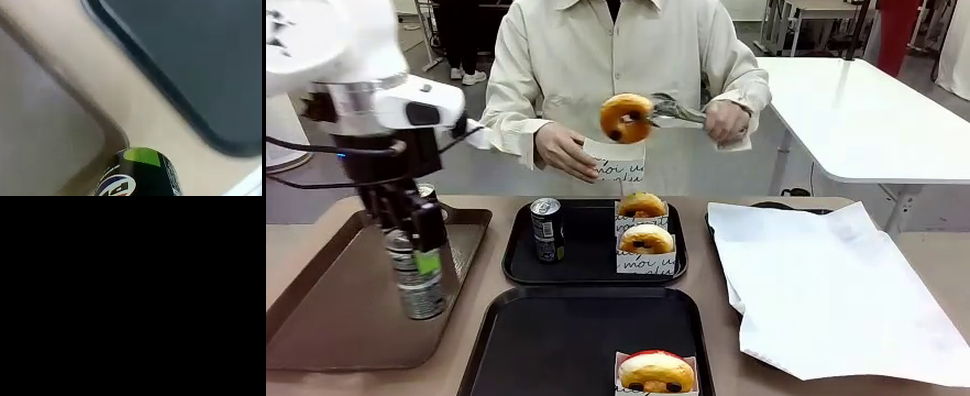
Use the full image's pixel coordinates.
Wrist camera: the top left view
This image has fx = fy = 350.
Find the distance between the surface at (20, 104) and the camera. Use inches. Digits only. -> 12.9
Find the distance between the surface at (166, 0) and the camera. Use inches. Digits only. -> 12.2
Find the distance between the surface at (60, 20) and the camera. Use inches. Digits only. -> 12.3
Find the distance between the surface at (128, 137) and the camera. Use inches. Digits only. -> 13.5
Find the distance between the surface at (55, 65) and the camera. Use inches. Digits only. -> 12.7
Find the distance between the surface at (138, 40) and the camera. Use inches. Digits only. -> 12.5
